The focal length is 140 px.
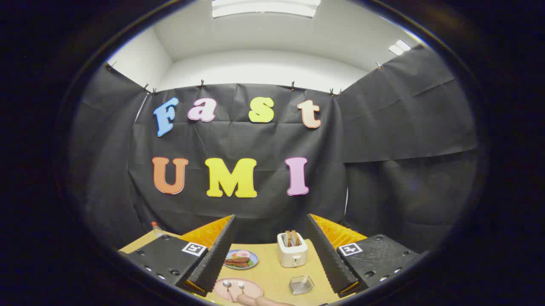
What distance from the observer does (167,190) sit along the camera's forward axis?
72.0cm

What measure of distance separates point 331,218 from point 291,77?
145.0 centimetres

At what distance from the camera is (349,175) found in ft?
3.05

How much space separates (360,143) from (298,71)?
986 millimetres

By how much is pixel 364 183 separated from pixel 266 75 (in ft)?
4.19

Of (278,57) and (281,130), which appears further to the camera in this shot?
(278,57)

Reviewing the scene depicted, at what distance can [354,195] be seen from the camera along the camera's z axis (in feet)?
2.81

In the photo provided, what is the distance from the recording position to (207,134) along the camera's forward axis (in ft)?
2.77

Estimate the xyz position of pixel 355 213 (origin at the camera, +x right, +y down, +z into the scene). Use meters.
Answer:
(0.589, 0.485, 0.815)

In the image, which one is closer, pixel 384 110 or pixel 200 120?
pixel 384 110

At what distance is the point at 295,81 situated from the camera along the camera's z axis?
1069 mm

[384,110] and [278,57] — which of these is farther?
[278,57]

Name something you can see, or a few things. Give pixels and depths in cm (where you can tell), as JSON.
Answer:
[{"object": "table", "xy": [272, 272]}, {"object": "glass dish", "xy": [301, 285]}, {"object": "toaster", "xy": [292, 251], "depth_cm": 45.6}, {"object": "pink plate", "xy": [251, 291]}, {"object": "spoon", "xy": [228, 285]}]

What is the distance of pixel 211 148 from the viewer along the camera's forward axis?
33.22 inches

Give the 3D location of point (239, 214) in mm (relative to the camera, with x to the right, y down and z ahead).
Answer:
(-248, 448, 827)

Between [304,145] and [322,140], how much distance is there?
0.15 m

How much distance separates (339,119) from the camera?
100.0cm

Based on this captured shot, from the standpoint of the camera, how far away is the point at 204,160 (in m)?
0.82
